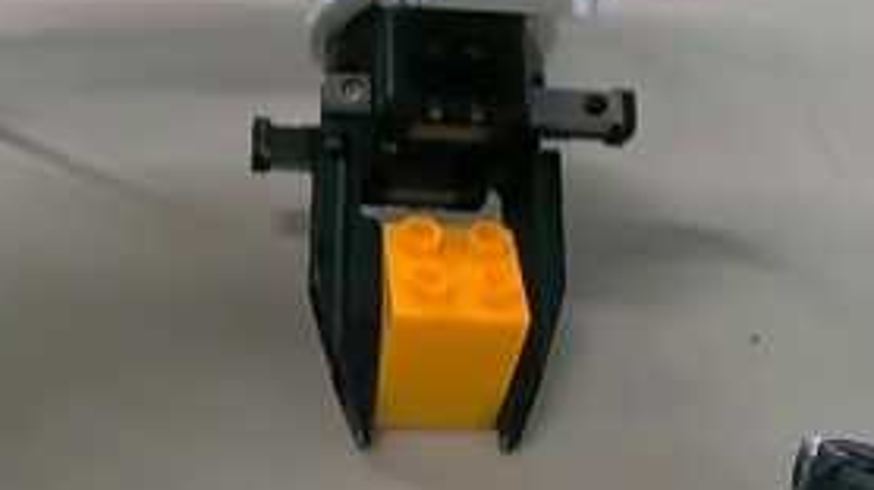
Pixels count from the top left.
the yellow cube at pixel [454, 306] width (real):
3.1 cm
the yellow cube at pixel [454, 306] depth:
26.9 cm
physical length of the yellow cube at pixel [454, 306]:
4.6 cm
